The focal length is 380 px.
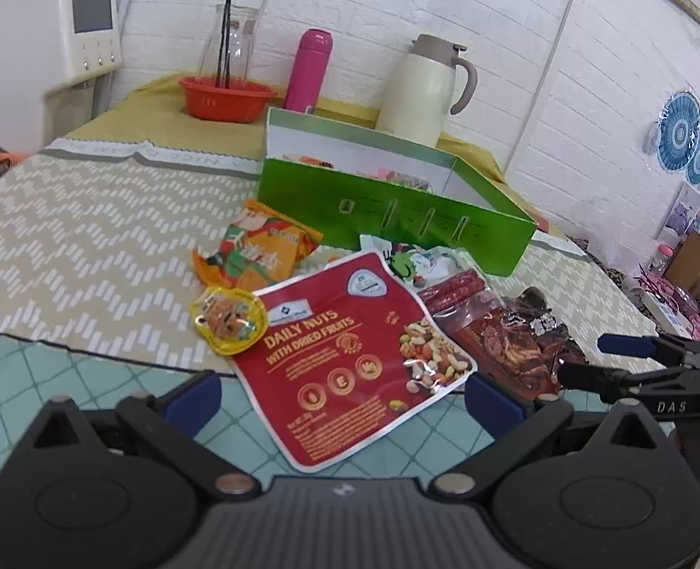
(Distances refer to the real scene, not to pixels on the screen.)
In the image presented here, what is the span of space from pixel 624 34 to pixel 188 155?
3.763 ft

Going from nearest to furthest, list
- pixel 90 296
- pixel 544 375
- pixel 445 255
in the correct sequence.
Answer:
1. pixel 90 296
2. pixel 544 375
3. pixel 445 255

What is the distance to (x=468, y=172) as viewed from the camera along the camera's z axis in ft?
1.610

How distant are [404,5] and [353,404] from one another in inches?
31.14

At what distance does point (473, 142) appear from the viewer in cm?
84.0

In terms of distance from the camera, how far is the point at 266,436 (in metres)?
0.167

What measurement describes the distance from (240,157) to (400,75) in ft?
1.327

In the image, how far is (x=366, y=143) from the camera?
0.481 m

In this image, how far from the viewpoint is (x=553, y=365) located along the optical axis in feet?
0.810

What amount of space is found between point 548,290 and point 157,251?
0.410m

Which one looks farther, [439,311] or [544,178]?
[544,178]

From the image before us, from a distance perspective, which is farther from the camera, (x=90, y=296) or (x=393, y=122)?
(x=393, y=122)

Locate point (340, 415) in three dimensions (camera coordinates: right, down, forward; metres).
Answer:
(-0.005, 0.067, 0.184)

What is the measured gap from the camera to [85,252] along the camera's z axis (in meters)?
0.224

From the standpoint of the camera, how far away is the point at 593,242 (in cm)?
93.3

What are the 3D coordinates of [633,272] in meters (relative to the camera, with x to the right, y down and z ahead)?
(0.855, -0.035, 0.894)

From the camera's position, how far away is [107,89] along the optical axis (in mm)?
607

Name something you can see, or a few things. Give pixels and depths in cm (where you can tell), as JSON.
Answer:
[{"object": "small yellow packet", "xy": [229, 318], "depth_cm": 19.9}, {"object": "white appliance", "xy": [48, 39]}, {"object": "orange packet", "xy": [260, 251], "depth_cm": 25.8}, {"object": "green box", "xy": [396, 210], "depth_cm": 31.6}, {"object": "pink bottle", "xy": [307, 72], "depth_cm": 61.7}, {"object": "cream thermos jug", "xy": [428, 89], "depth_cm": 64.2}]
